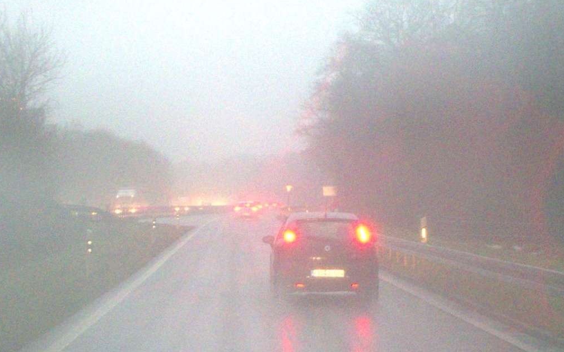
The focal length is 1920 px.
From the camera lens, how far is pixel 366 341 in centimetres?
2918

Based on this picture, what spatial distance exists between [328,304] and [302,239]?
106cm

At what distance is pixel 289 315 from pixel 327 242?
49.8 inches

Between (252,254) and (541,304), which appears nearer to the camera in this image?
(541,304)

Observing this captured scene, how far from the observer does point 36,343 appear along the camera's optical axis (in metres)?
20.8

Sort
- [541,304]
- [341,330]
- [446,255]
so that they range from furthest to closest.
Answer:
[446,255] → [341,330] → [541,304]

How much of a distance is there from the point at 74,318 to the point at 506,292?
26.4 feet

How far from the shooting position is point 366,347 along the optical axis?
95.7 ft

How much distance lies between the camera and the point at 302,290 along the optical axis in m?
29.2

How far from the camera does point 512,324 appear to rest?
24.2m

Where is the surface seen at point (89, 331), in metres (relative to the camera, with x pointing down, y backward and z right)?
(1.86, -23.04, -2.32)

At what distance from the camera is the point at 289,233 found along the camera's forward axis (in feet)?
96.1

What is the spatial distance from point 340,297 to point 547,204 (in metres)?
51.6

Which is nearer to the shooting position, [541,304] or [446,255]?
[541,304]

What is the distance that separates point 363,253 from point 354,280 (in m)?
0.46

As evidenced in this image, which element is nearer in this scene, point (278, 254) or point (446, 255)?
point (278, 254)

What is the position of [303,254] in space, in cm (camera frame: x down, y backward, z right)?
(119, -2919, 33)

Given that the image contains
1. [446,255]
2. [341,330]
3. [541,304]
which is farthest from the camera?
[446,255]

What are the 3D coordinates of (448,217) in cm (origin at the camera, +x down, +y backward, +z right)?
(89, -4050, 351)

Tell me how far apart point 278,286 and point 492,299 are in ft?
11.3

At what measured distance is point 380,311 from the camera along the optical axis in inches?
1149

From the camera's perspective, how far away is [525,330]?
948 inches

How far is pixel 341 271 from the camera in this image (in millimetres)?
29156
